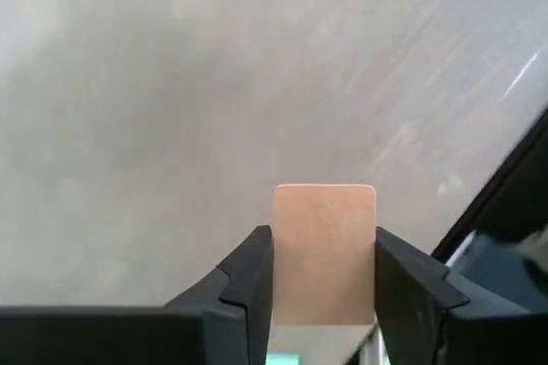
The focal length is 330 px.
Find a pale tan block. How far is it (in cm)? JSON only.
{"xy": [323, 213], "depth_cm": 9.3}
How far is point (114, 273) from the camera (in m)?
0.14
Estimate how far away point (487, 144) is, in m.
0.21
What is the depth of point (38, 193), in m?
0.12
